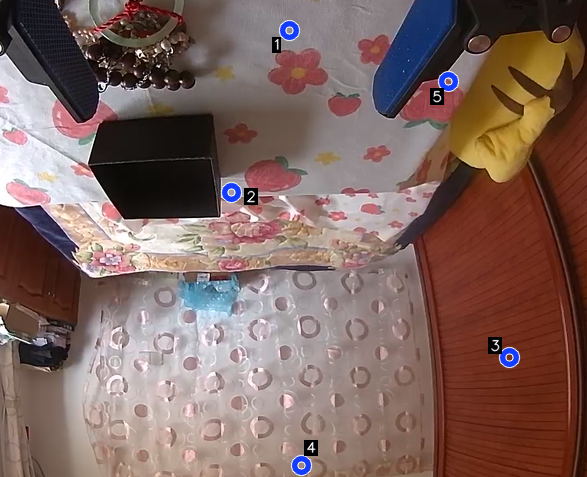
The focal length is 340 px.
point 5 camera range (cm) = 30
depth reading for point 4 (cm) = 180
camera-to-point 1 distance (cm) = 24
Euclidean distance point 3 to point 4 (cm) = 158
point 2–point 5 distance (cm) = 32
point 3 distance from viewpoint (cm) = 78
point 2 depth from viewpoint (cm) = 47
